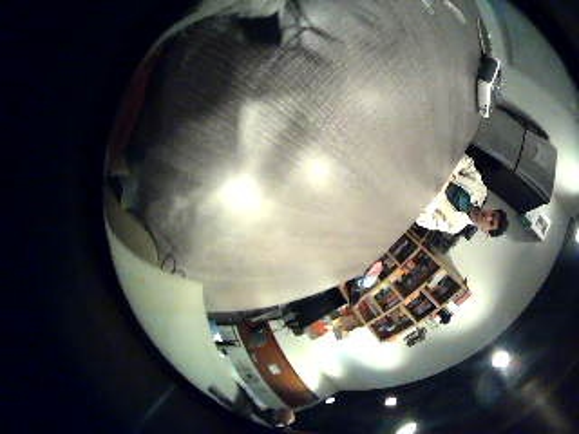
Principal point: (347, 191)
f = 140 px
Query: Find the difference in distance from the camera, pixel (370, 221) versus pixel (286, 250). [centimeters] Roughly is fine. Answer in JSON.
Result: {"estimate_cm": 7}
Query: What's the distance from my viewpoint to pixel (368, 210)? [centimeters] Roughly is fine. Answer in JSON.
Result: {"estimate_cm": 19}
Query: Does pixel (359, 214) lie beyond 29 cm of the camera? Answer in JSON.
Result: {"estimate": false}
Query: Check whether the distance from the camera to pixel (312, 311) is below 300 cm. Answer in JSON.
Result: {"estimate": true}
